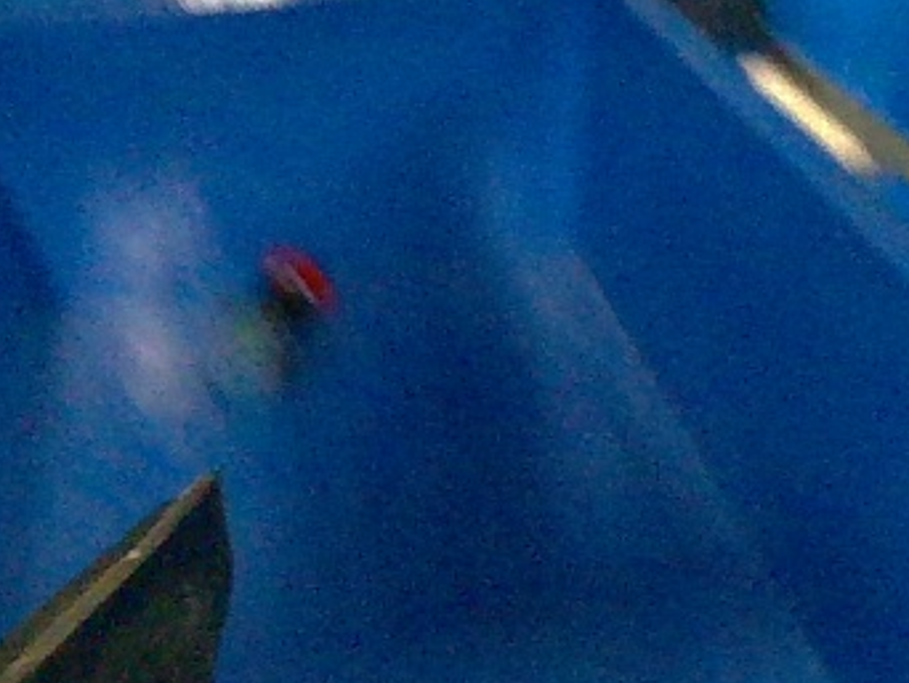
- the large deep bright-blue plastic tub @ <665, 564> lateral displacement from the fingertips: 3.8cm to the right
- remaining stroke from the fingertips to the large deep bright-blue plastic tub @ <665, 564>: 25.6cm
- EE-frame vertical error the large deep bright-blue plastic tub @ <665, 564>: 25.7cm down
